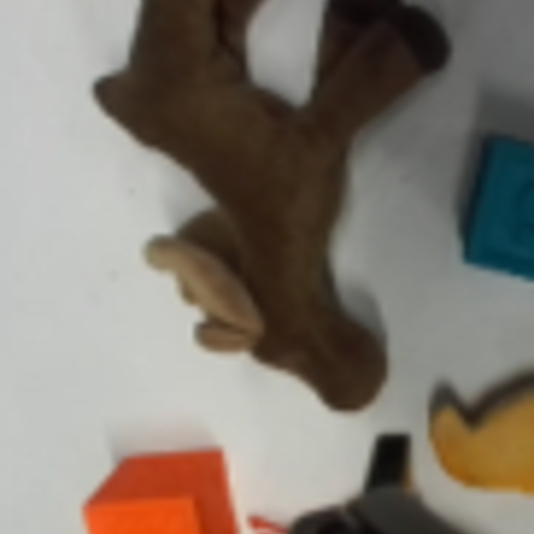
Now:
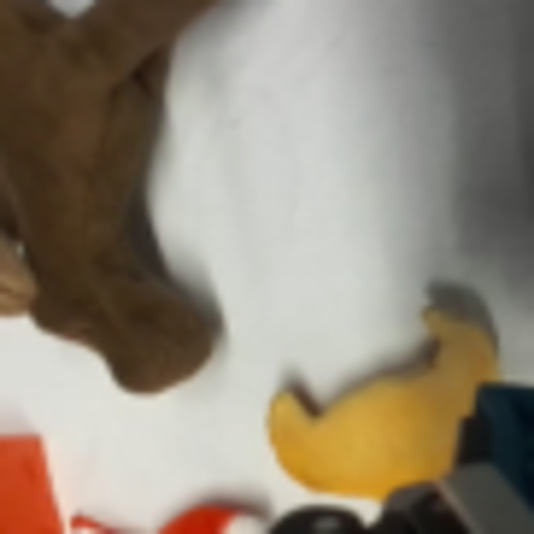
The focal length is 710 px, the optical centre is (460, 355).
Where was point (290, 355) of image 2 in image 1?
[442, 372]
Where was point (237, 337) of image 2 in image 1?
[396, 359]
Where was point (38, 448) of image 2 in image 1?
[220, 460]
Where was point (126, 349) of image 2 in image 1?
[336, 375]
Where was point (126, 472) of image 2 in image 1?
[295, 477]
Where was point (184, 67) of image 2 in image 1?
[366, 136]
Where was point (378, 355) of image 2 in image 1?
[517, 370]
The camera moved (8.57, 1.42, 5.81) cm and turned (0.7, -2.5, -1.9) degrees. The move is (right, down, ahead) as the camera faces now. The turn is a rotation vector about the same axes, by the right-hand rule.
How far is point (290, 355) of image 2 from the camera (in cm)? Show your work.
Match in image 1: (442, 372)
Lens distortion: small
With the camera's turn undone = (442, 372) rotated by (-0.7, 2.5, 1.9) degrees = (472, 381)
Shift in x = 472 - 290 = 182 px
Pixels from centre = 472 - 460 = 12 px
Depth = (focal length * move right - pixels from centre * move ahead) / shift = (710 * 8.57 - 12 * 5.81) / 182 = (6084.7 - 69.72) / 182 = 6014.98 / 182 = 33.0 cm
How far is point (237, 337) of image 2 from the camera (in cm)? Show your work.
Match in image 1: (396, 359)
Lens distortion: small
With the camera's turn undone = (396, 359) rotated by (-0.7, 2.5, 1.9) degrees = (427, 366)
Shift in x = 427 - 237 = 190 px
Pixels from centre = 427 - 460 = -33 px
Depth = (focal length * move right - pixels from centre * move ahead) / shift = (710 * 8.57 - (-33) * 5.81) / 190 = (6084.7 - (-191.73)) / 190 = 6276.43 / 190 = 33.0 cm
